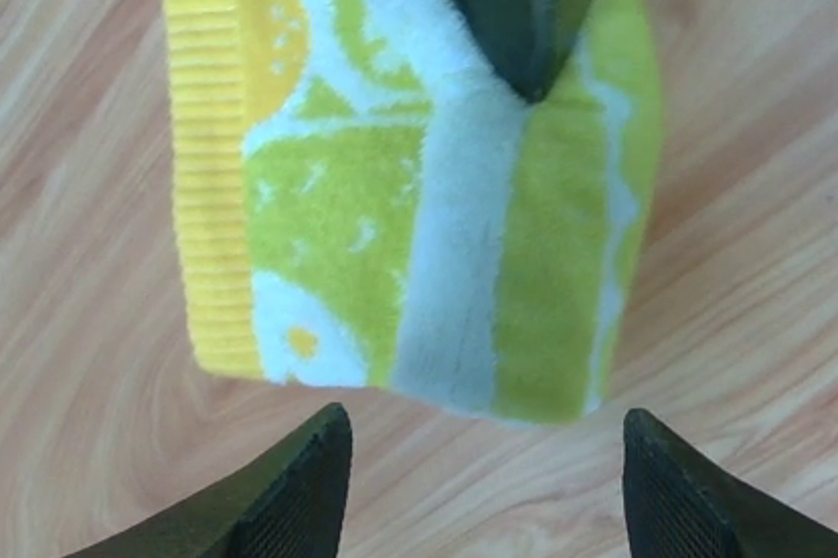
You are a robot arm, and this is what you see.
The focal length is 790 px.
(1) With a tolerance of 1.5 inches, is the gripper pointed at the yellow-green blotched towel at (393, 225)?
A. Yes
B. No
Solution: A. Yes
(2) Give the along-axis distance from the fingertip plane to the yellow-green blotched towel.
A. 2.2 inches
B. 0.6 inches
C. 1.2 inches
D. 0.3 inches
Solution: A. 2.2 inches
